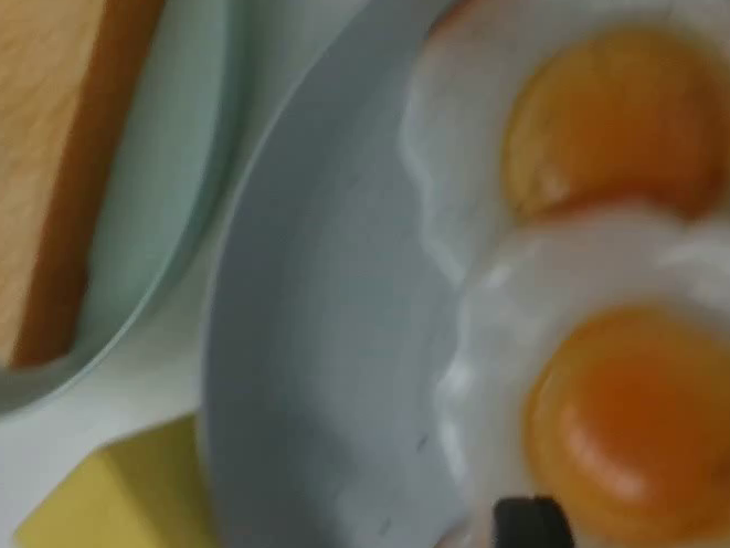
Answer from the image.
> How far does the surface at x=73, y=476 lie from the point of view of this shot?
207 mm
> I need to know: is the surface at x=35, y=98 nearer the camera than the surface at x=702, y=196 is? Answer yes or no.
no
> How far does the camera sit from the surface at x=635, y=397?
165 mm
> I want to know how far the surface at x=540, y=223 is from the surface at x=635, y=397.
34 mm
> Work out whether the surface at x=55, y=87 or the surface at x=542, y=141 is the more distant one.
the surface at x=55, y=87
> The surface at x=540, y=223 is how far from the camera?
176 mm
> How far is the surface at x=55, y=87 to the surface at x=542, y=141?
111 mm
